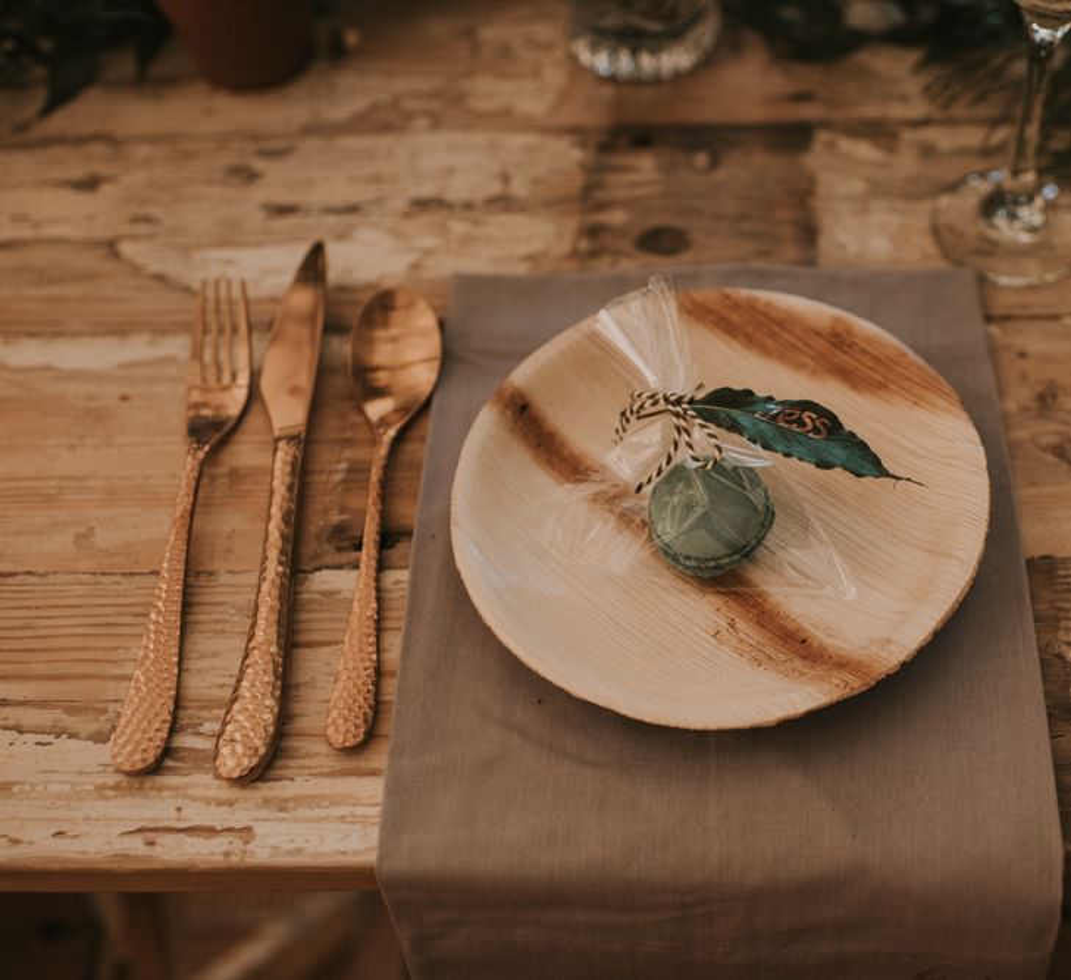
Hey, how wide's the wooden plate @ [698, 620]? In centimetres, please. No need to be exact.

Close to 19 centimetres.

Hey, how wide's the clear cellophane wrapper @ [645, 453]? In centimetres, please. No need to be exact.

Close to 10 centimetres.

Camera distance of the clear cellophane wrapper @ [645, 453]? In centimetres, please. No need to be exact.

Depth: 64 centimetres.

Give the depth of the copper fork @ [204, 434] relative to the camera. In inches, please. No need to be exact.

It's roughly 28 inches from the lens.

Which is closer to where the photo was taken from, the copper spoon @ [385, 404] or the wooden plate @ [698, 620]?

The wooden plate, by the look of it.

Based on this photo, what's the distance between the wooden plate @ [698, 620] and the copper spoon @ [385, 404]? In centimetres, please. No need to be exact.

About 17 centimetres.

